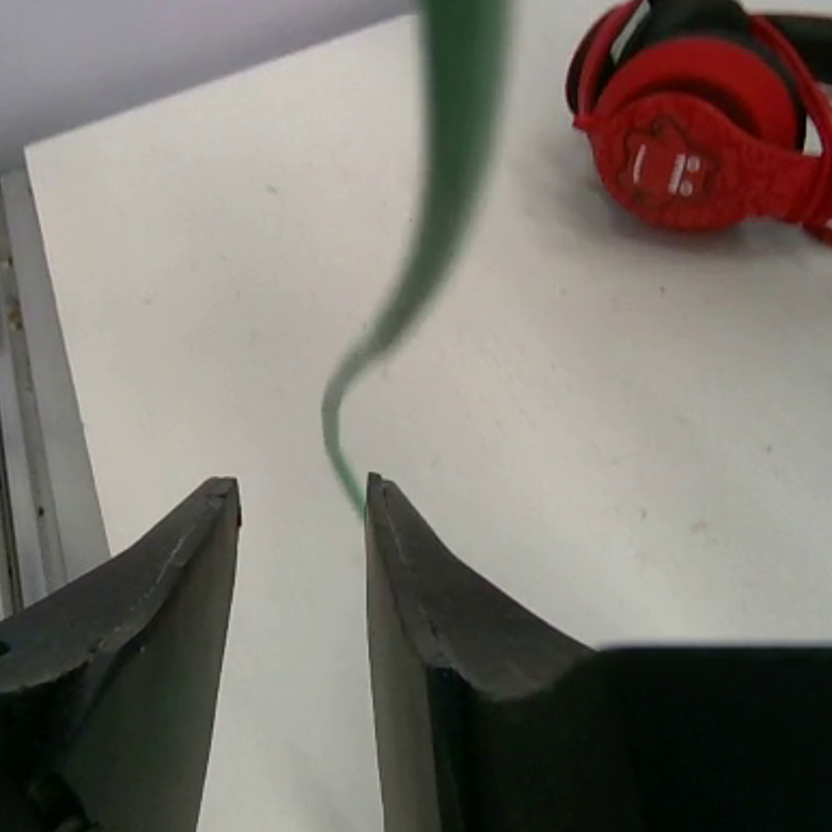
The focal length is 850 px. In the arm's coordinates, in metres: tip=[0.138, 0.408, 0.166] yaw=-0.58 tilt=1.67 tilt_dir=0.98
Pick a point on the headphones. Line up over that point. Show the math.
Headphones: at (692, 93)
Going straight down, the gripper lands at: (396, 809)
Gap right in the image ~ 0.146 m
Gap up in the image ~ 0.246 m
Image right, in the arm's axes = (cos(yaw), sin(yaw)) = (cos(-0.58), sin(-0.58)) = (0.836, -0.548)
Image up, in the arm's axes = (-sin(yaw), cos(yaw)) = (0.548, 0.836)
Move = gap right * image right + gap up * image up = 0.146 * (0.836, -0.548) + 0.246 * (0.548, 0.836) = (0.257, 0.126) m
New position = tip + move = (0.138, 0.408) + (0.257, 0.126) = (0.395, 0.534) m
Distance to move = sqrt(0.257**2 + 0.126**2) = 0.286 m
Already lined up (within 0.02 m)? 0.286 >= 0.02, so no
